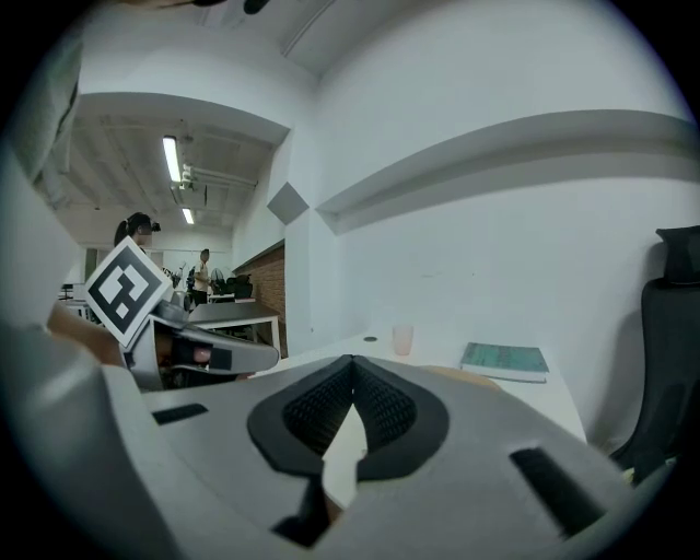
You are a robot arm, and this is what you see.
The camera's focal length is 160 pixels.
| the spot at pixel (251, 291) observed depth (cm) | 242.3 |
| range to the box seen at (448, 370) (cm) | 27.9 |
| the spot at pixel (342, 248) depth (cm) | 100.8 |
| the spot at pixel (232, 210) distance from viewpoint (cm) | 422.4 |
| depth order the spot at pixel (214, 339) vs the spot at pixel (444, 144) - farther | spot at pixel (444, 144) |
| depth order the spot at pixel (242, 219) vs the spot at pixel (236, 354) - farther | spot at pixel (242, 219) |
